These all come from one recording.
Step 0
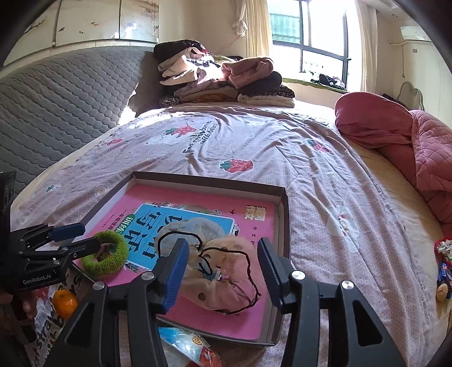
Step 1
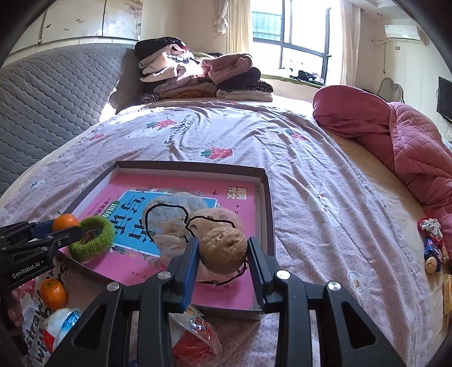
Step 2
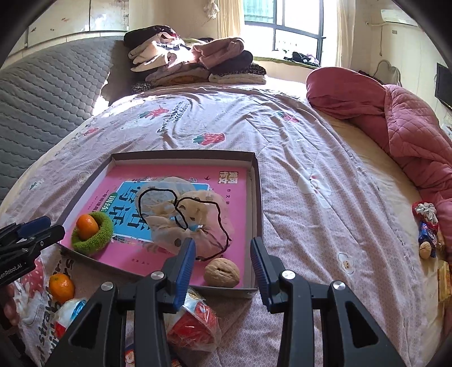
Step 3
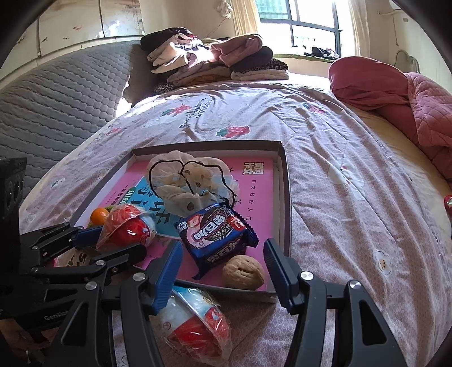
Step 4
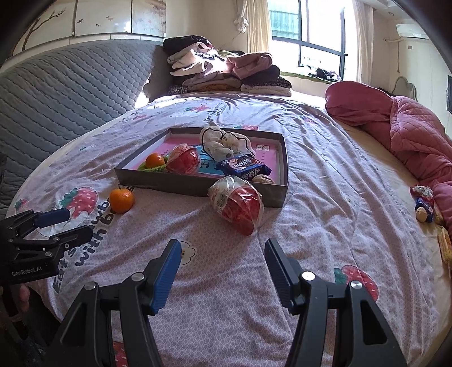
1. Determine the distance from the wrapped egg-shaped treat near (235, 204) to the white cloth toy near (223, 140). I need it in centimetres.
Looks like 17.9 cm.
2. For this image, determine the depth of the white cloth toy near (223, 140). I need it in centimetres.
Depth: 31.9 cm.
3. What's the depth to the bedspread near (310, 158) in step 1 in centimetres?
Depth: 38.3 cm.
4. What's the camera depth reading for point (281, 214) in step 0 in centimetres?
24.4 cm, roughly.
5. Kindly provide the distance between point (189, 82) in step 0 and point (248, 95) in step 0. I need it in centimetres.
They're about 43.3 cm apart.
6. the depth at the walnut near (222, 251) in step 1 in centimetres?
The depth is 10.3 cm.
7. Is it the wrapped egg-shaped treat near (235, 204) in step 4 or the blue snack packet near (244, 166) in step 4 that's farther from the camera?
It's the blue snack packet.
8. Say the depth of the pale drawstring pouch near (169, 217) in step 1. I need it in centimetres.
16.4 cm from the camera.
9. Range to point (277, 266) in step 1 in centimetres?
Depth: 8.3 cm.
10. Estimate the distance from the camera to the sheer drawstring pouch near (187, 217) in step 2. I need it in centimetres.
About 18.0 cm.
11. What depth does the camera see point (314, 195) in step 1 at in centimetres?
27.3 cm.
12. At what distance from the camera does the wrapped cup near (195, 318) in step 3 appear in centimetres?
Somewhere near 8.4 cm.
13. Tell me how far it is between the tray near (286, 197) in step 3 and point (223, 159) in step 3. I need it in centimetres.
14.4 cm
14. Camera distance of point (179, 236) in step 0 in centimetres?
Point (179, 236) in step 0 sits about 16.1 cm away.
